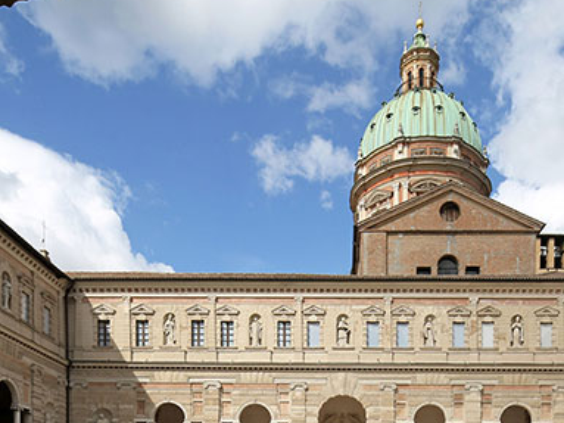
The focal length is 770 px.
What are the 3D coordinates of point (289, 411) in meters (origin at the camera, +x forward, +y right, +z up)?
(39.58, 0.40, -10.47)

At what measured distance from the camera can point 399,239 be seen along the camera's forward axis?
44501mm

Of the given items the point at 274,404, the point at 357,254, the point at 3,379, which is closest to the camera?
the point at 3,379

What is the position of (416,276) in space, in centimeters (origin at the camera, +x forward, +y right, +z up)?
(4003, 709, -343)

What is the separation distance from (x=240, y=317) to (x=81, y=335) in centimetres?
836

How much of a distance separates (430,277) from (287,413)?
10.3m

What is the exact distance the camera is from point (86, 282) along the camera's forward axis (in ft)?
136

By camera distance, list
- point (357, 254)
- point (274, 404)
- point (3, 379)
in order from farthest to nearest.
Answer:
point (357, 254)
point (274, 404)
point (3, 379)

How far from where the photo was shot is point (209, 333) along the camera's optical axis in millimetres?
40648

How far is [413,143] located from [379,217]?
47.5ft

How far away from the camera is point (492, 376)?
128ft

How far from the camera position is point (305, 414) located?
3947 centimetres

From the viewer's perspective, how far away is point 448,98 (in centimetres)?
6025

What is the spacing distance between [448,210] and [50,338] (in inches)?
900

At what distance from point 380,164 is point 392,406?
23.9 m

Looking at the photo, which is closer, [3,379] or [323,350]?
[3,379]

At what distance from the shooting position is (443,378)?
39.3 meters

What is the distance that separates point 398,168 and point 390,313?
18.6 meters

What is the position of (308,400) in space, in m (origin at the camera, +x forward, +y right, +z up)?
(39.73, 1.41, -9.90)

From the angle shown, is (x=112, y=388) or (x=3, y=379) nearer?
(x=3, y=379)

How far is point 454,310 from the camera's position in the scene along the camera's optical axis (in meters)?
39.9

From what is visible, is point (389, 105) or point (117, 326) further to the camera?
point (389, 105)

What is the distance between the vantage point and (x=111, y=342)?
4082cm
